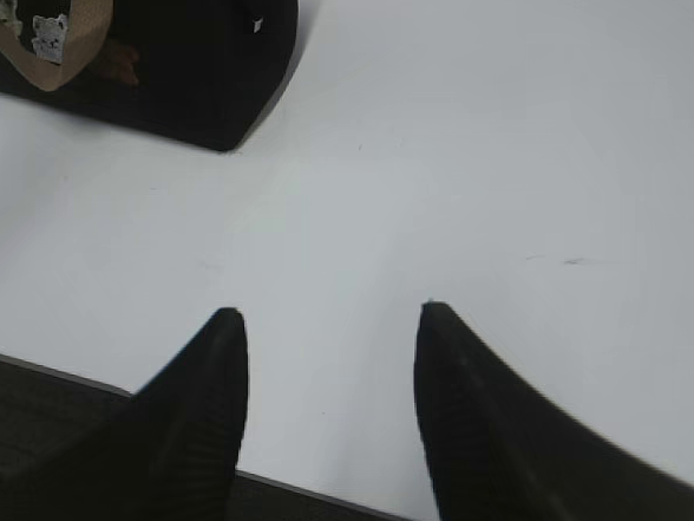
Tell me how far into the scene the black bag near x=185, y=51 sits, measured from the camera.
37.1 centimeters
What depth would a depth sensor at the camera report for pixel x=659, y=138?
43.2 centimeters
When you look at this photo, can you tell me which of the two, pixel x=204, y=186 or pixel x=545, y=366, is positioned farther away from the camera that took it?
pixel x=204, y=186
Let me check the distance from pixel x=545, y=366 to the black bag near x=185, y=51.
29.8 centimeters
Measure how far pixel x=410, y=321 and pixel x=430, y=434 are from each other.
24.9 centimeters
